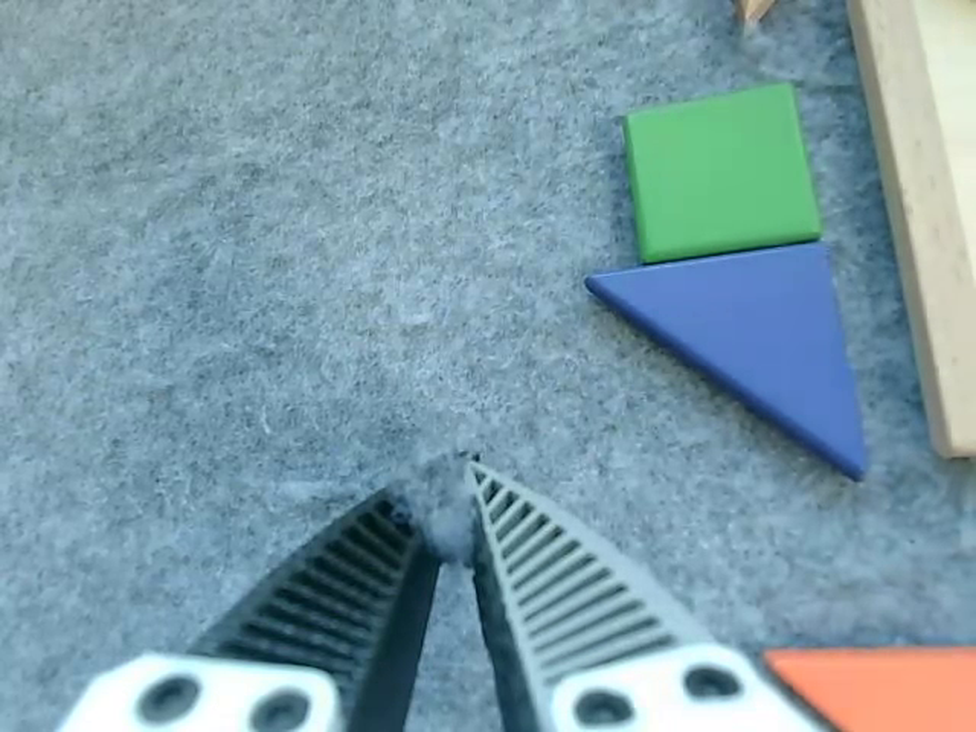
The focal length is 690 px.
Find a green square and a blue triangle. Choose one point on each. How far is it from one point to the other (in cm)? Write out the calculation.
Green square: pixel (720, 171), depth ≈ 14.0 cm
Blue triangle: pixel (751, 316), depth ≈ 13.3 cm
Difference across the image ≈ 3.0 cm
Depth difference = 14.0 − 13.3 = 0.7 cm
Total distance = √(difference across the image² + depth difference²) = √(3.0² + 0.7²) = 3.1 cm
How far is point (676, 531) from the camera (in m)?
0.138
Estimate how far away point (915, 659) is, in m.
0.118
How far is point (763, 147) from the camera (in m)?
0.138
